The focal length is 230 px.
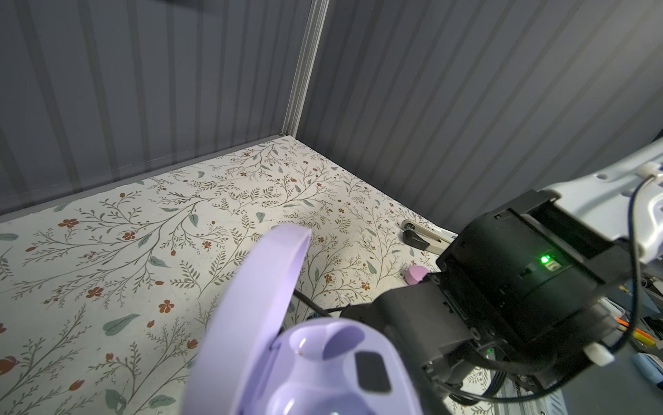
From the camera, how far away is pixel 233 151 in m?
0.63

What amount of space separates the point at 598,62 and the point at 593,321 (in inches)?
26.10

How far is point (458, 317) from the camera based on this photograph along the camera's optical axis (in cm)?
15.2

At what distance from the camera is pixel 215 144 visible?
0.62 meters

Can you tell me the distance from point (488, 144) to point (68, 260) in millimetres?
869

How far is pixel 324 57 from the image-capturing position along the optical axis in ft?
2.40

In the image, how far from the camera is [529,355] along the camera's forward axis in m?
0.14

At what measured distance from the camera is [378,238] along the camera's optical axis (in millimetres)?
571

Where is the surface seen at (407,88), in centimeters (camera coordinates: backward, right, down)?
(-66.4, 21.9, -31.8)

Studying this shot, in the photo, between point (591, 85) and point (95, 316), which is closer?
point (95, 316)

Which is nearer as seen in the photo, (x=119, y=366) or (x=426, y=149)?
(x=119, y=366)

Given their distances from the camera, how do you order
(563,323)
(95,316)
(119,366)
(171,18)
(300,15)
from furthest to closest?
(300,15), (171,18), (95,316), (119,366), (563,323)

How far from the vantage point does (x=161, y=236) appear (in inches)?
14.64

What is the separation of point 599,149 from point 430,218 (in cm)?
41.3

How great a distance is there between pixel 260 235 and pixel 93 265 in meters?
0.23

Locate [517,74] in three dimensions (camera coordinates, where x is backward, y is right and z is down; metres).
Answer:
(-0.555, 0.445, -0.297)

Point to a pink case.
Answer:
(416, 275)

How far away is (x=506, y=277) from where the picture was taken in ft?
0.48
